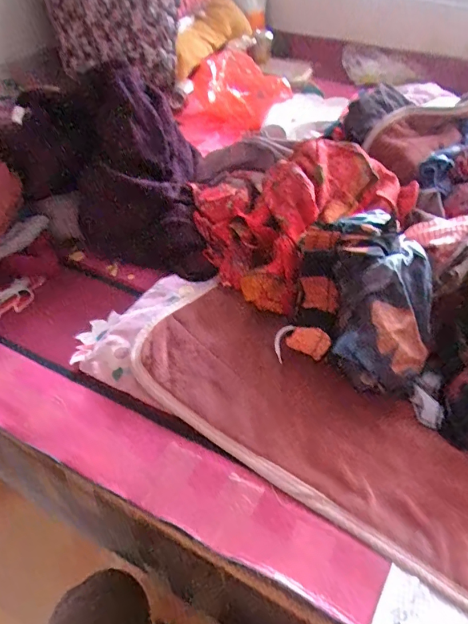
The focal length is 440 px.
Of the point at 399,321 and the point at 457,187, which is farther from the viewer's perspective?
the point at 457,187

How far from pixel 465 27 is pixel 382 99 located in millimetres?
1038

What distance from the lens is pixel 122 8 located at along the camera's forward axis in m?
1.07

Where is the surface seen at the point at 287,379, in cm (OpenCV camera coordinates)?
(7.0, 8.8, 58.1)

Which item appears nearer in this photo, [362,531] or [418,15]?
[362,531]

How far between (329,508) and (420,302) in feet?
0.94

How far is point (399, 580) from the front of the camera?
435mm

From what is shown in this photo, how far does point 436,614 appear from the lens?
1.371ft

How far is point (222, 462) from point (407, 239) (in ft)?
1.38

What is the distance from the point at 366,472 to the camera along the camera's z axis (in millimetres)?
511

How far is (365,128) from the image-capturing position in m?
0.94

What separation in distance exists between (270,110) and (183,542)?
1.16m

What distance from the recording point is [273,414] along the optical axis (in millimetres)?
554

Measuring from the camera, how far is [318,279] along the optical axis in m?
0.61

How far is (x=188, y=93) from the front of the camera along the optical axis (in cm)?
130.5

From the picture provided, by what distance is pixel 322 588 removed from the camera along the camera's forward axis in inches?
16.94

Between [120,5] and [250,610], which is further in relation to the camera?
[120,5]

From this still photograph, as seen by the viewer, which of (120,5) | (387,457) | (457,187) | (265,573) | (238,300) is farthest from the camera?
(120,5)

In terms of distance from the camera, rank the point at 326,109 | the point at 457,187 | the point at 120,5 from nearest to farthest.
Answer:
the point at 457,187 → the point at 120,5 → the point at 326,109

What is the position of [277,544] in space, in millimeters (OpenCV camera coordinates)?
(45, 240, 458)

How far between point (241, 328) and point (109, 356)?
0.18 m

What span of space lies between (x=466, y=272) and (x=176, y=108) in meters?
0.99

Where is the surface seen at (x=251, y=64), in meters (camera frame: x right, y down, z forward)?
(0.055, -0.760, 1.361)
